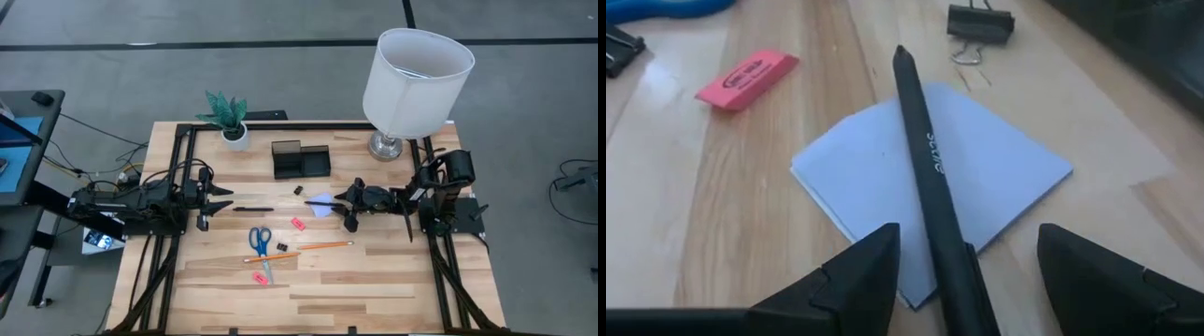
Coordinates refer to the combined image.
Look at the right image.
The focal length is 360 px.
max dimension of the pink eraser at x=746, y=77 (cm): 4.6
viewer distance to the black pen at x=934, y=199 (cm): 11.4
